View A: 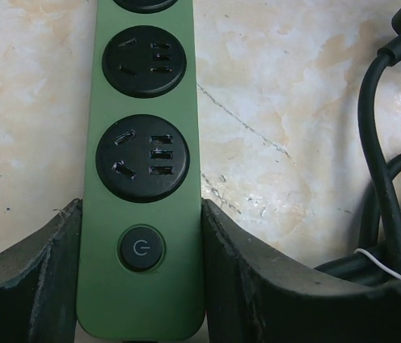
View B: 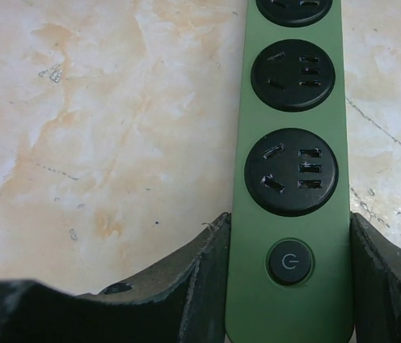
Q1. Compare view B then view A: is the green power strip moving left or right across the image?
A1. left

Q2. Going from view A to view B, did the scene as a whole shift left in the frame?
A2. no

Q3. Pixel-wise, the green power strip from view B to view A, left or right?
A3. left

